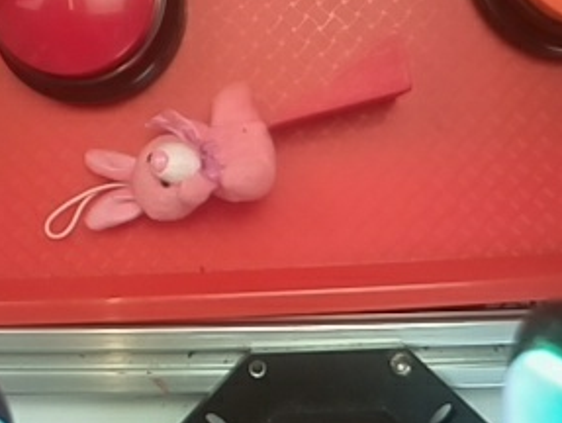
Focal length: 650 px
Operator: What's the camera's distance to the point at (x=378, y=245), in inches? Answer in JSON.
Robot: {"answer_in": 11.4}
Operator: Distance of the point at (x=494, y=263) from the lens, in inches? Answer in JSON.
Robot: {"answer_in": 11.4}
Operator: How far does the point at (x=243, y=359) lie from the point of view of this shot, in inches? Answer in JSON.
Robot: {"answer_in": 10.6}
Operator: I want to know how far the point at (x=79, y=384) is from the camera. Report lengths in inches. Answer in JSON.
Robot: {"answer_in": 11.0}
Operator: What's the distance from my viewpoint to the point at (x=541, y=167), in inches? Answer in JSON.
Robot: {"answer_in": 11.6}
